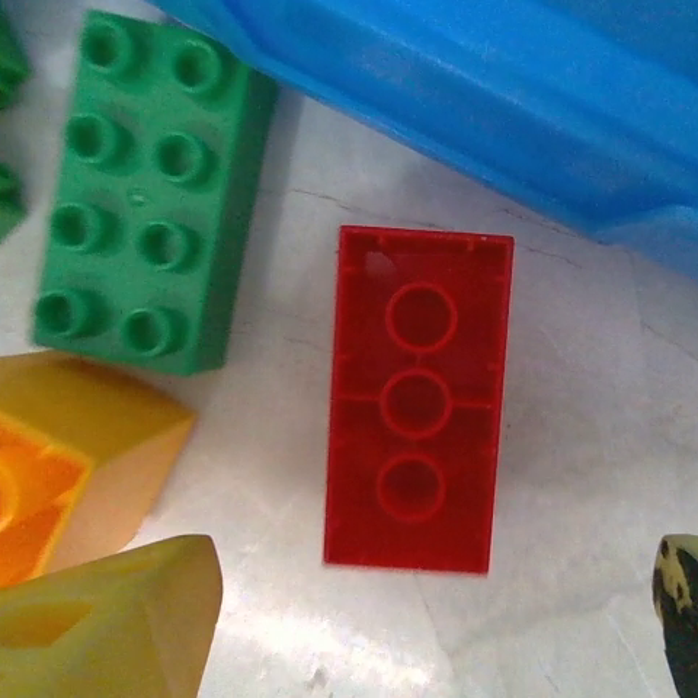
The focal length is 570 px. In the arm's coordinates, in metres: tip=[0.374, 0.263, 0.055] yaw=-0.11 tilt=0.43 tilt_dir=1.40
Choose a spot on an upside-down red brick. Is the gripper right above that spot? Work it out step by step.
Upside-down red brick: pixel (418, 397)
Where the gripper would land: (434, 533)
Gap right in the image ≈ -0.003 m
Gap up in the image ≈ 0.027 m
Image right, in the arm's axes = (cos(yaw), sin(yaw)) = (cos(-0.11), sin(-0.11)) = (0.994, -0.110)
Image up, in the arm's axes = (-sin(yaw), cos(yaw)) = (0.110, 0.994)
Move = gap right × image right + gap up × image up = -0.003 × (0.994, -0.110) + 0.027 × (0.110, 0.994) = (0.000, 0.027) m
New position = tip + move = (0.374, 0.263) + (0.000, 0.027) = (0.374, 0.290) m
Distance to move = √(0.000² + 0.027²) = 0.027 m
Lined up (within 0.02 m)? 0.027 ≥ 0.02, so no
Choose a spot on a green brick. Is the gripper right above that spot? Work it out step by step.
Green brick: pixel (147, 189)
Where the gripper would land: (434, 533)
Gap right in the image ≈ -0.054 m
Gap up in the image ≈ 0.066 m
Image right, in the arm's axes = (cos(yaw), sin(yaw)) = (cos(-0.11), sin(-0.11)) = (0.994, -0.110)
Image up, in the arm's axes = (-sin(yaw), cos(yaw)) = (0.110, 0.994)
Move = gap right × image right + gap up × image up = -0.054 × (0.994, -0.110) + 0.066 × (0.110, 0.994) = (-0.046, 0.072) m
New position = tip + move = (0.374, 0.263) + (-0.046, 0.072) = (0.328, 0.335) m
Distance to move = √((-0.046)² + 0.072²) = 0.085 m
Lined up (within 0.02 m)? 0.085 ≥ 0.02, so no
